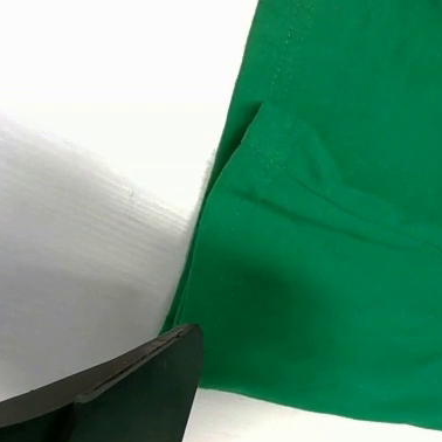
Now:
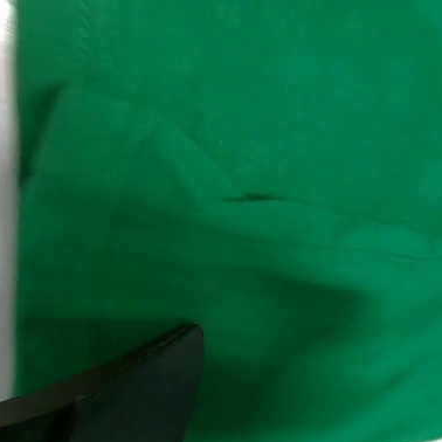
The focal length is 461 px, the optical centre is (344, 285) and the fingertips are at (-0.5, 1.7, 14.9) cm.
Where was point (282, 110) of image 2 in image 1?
[377, 139]
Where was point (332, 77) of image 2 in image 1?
[411, 124]
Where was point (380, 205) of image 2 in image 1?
[434, 217]
